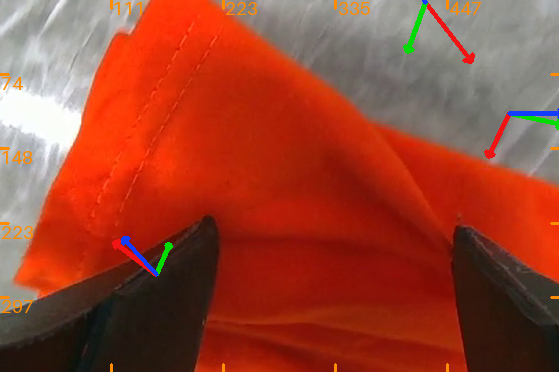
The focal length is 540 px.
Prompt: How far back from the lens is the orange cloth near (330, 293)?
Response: 169mm

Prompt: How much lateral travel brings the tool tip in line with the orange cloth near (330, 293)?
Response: left by 2mm

